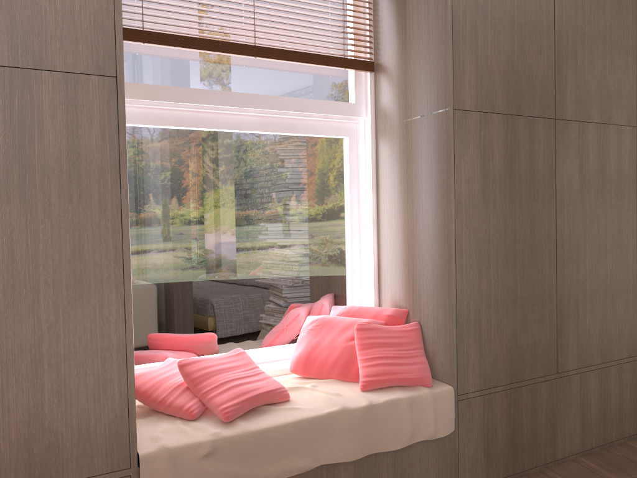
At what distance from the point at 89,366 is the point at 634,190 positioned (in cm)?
297

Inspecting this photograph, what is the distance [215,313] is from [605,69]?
2462mm

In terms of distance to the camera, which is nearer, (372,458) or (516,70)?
(372,458)

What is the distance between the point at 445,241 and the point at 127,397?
1.51 m

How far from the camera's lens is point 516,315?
2727 mm

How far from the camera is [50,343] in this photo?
5.75 feet

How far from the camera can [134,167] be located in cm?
255

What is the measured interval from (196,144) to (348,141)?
852 mm

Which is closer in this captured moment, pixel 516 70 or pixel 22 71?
pixel 22 71

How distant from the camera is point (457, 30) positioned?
2.51m

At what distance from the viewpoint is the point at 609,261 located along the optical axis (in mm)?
3058

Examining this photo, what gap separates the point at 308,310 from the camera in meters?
2.99

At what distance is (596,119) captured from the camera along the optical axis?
298 cm

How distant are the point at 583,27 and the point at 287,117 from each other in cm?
163

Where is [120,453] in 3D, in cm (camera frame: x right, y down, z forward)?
(-67, 72, 186)

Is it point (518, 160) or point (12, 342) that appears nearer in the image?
point (12, 342)

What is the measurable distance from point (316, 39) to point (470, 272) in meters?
1.40

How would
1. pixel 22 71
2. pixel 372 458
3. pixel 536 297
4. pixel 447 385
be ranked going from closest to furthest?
pixel 22 71 < pixel 372 458 < pixel 447 385 < pixel 536 297

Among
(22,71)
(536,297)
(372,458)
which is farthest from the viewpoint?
(536,297)

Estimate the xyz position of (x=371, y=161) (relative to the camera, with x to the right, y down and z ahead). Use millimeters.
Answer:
(288, -425, 3025)

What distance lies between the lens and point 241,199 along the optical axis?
9.18ft

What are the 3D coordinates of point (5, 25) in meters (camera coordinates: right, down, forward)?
(-0.95, -0.65, 1.68)

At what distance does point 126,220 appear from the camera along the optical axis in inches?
73.0
